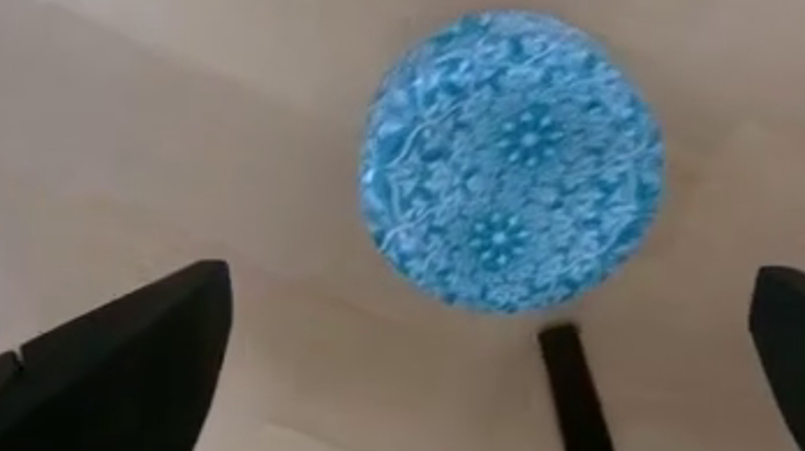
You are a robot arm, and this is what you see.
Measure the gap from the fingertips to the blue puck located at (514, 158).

4.5 centimeters

